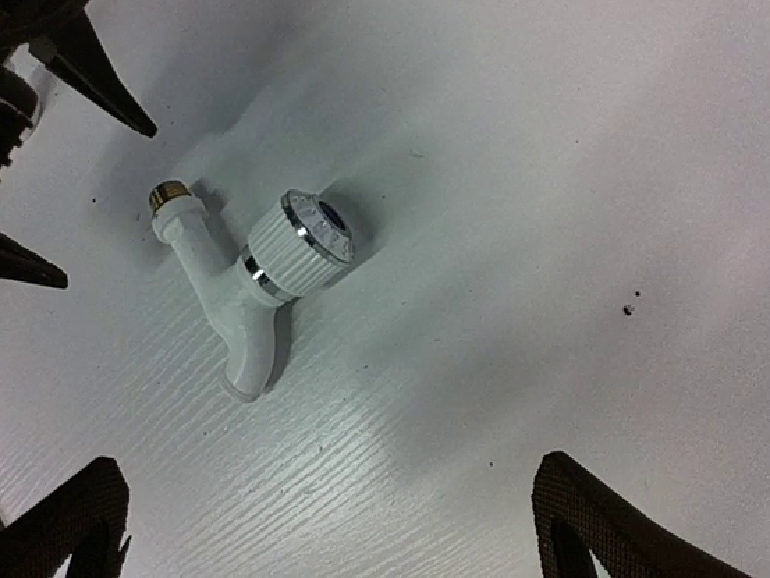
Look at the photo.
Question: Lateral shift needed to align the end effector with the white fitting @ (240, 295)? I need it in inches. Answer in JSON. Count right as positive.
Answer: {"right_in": -1.6}

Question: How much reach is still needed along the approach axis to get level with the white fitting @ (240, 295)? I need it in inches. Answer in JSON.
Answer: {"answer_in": 4.1}

